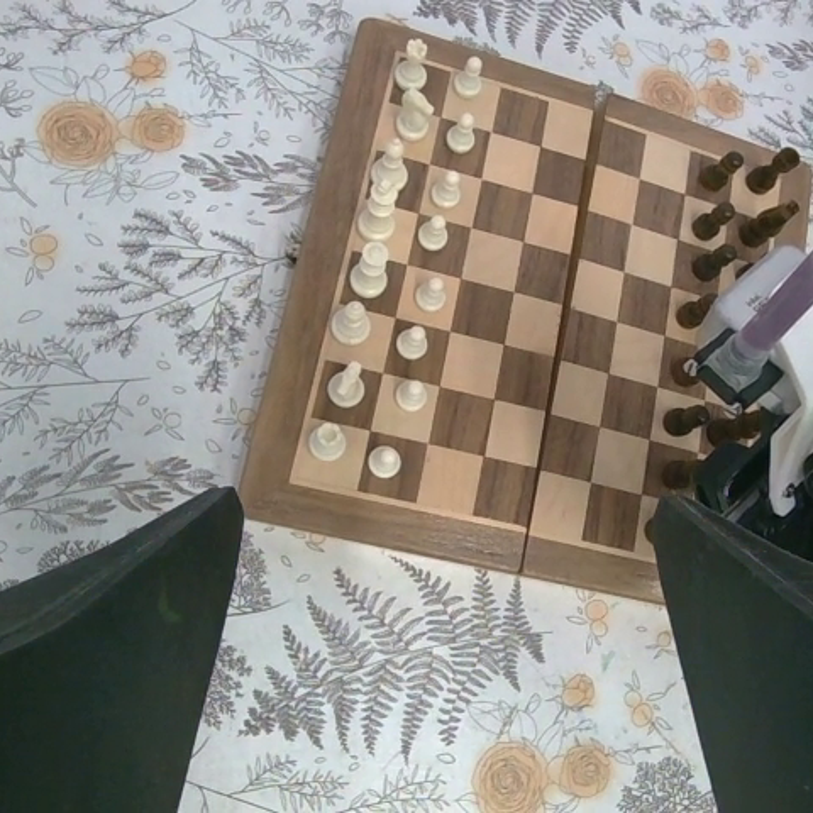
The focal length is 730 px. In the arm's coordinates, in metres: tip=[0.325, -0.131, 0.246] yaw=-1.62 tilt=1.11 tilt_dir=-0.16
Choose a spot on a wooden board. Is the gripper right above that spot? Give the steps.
Wooden board: pixel (608, 447)
Going straight down, the gripper lands at: (353, 552)
Gap right in the image ≈ 0.131 m
Gap up in the image ≈ 0.056 m
Image right, in the arm's axes = (cos(yaw), sin(yaw)) = (cos(-1.62), sin(-1.62)) = (-0.049, -0.999)
Image up, in the arm's axes = (-sin(yaw), cos(yaw)) = (0.999, -0.049)
Move = gap right × image right + gap up × image up = 0.131 × (-0.049, -0.999) + 0.056 × (0.999, -0.049) = (0.050, -0.134) m
Goal = tip + move = (0.325, -0.131) + (0.050, -0.134) = (0.375, -0.265) m
Length of the move = √(0.050² + (-0.134)²) = 0.143 m
Lined up (within 0.02 m)? 0.143 ≥ 0.02, so no
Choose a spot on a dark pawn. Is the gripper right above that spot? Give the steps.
Dark pawn: pixel (764, 176)
Going straight down, the gripper lands at: (353, 552)
Gap right in the image ≈ 0.233 m
Gap up in the image ≈ 0.223 m
Image right, in the arm's axes = (cos(yaw), sin(yaw)) = (cos(-1.62), sin(-1.62)) = (-0.049, -0.999)
Image up, in the arm's axes = (-sin(yaw), cos(yaw)) = (0.999, -0.049)
Move = gap right × image right + gap up × image up = 0.233 × (-0.049, -0.999) + 0.223 × (0.999, -0.049) = (0.211, -0.244) m
Goal = tip + move = (0.325, -0.131) + (0.211, -0.244) = (0.536, -0.375) m
Length of the move = √(0.211² + (-0.244)²) = 0.323 m
Lined up (within 0.02 m)? 0.323 ≥ 0.02, so no
